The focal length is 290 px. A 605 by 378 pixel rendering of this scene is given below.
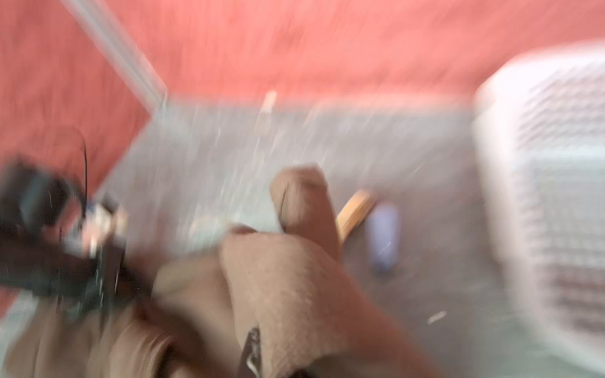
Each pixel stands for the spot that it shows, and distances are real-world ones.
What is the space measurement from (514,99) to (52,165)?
0.785 meters

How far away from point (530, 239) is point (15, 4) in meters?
0.850

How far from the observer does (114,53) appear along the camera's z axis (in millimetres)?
622

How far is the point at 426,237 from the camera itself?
14.63 inches

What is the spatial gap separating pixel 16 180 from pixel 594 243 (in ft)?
1.911

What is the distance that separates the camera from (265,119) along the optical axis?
0.574 metres

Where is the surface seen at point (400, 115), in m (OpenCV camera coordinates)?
(0.149, -0.109, 0.485)

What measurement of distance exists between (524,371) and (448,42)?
0.353 metres

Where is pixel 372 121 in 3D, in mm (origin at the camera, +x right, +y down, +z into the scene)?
(109, -103, 494)

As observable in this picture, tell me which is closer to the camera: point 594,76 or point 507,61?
point 594,76

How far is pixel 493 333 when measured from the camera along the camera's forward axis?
1.007 feet

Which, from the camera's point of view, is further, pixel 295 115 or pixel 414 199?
pixel 295 115

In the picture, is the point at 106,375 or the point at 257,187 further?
the point at 257,187

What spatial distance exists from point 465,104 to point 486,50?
0.076 m

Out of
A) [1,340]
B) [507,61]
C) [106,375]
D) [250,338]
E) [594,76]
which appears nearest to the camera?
[250,338]

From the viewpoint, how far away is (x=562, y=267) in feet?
1.045

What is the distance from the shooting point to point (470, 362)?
0.300m

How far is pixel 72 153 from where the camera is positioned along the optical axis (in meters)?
0.585

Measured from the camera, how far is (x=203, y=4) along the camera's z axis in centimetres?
47.1

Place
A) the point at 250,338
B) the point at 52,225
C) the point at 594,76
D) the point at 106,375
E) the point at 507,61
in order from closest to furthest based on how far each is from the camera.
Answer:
the point at 250,338, the point at 106,375, the point at 52,225, the point at 594,76, the point at 507,61

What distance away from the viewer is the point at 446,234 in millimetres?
368

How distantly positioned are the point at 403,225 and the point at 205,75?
49.2cm

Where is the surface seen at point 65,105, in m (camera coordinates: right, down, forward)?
(-0.510, -0.167, 0.560)
